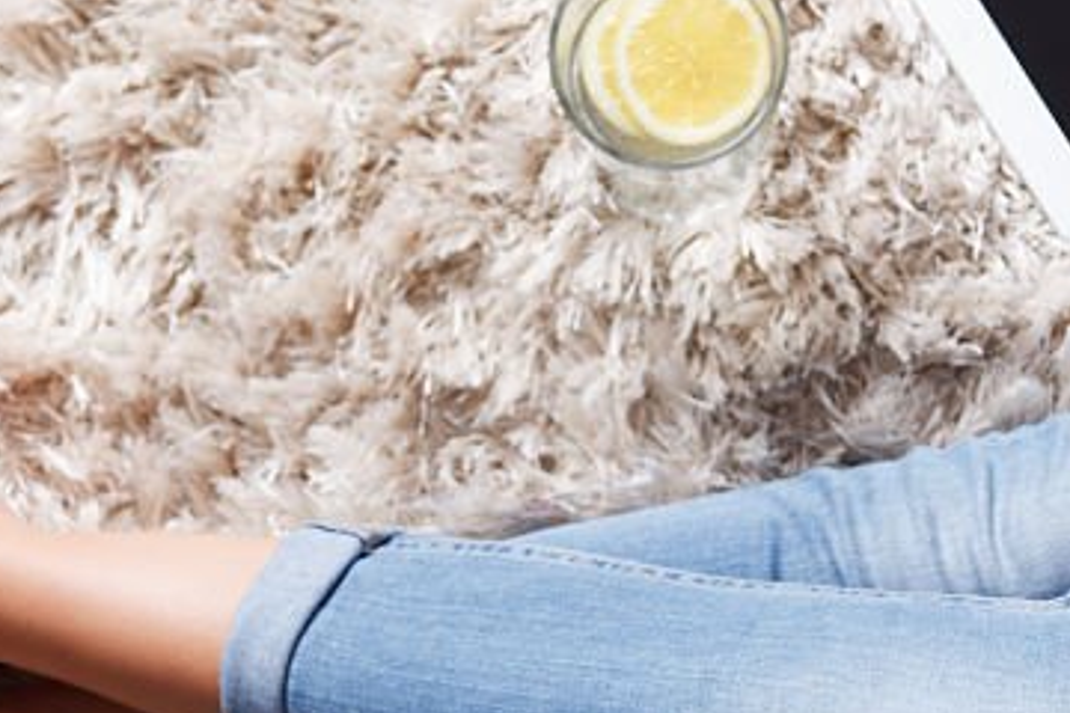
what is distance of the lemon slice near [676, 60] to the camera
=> 111 cm.
